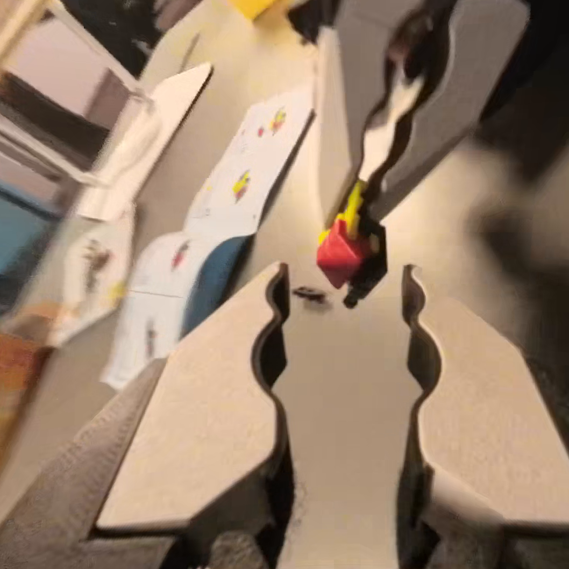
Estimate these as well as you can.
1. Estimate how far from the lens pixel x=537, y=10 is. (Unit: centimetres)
14.7 cm
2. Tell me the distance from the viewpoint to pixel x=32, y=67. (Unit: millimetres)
4209 mm
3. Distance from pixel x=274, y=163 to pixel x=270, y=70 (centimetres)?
14.8 cm
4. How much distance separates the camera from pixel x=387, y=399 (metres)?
0.175 m
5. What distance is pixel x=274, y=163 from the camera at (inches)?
13.1 in
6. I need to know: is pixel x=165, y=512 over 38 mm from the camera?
yep
